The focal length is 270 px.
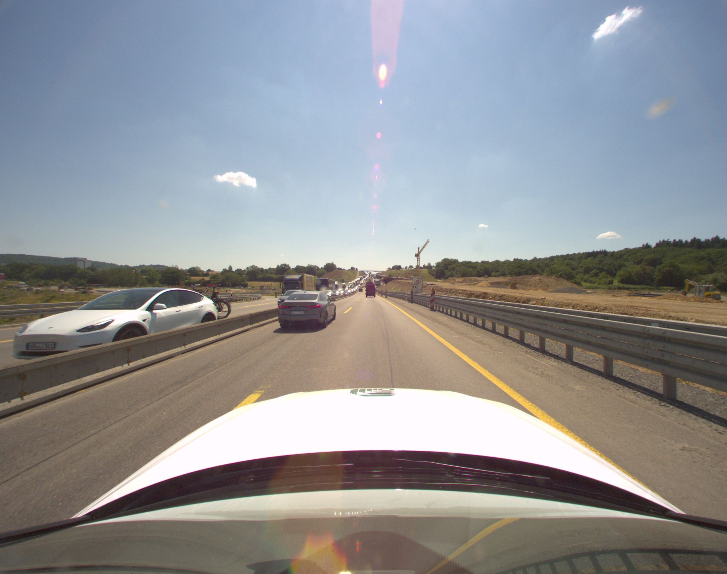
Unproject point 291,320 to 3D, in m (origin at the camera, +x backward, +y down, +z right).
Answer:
(-8.90, 1.13, -2.52)

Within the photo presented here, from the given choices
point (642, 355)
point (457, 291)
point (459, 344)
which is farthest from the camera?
point (457, 291)

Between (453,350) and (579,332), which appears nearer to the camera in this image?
(579,332)

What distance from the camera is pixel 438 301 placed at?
1871cm

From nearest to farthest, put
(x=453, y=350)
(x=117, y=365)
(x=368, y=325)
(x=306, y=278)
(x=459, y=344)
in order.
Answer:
(x=117, y=365)
(x=453, y=350)
(x=459, y=344)
(x=368, y=325)
(x=306, y=278)

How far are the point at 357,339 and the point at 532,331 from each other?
472cm

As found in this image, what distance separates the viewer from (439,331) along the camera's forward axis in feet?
30.5

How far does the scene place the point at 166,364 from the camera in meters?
5.47

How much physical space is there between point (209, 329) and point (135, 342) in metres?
2.49

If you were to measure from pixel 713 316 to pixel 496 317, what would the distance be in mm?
8943

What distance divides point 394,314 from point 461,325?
202 inches

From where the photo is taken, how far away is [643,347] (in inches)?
162

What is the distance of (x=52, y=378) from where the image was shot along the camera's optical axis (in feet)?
12.6

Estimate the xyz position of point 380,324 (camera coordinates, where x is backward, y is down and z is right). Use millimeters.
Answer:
(-11151, 1589, 481)

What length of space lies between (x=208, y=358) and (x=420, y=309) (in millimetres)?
15244

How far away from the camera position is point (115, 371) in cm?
468

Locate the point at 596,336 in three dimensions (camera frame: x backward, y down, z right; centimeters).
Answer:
(-498, 93, 417)

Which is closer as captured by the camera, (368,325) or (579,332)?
(579,332)

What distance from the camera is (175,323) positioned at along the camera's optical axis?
745 centimetres

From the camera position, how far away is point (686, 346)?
11.6 ft

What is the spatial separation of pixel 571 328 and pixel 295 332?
7.68 metres

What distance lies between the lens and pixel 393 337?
330 inches

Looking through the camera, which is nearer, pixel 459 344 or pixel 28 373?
pixel 28 373
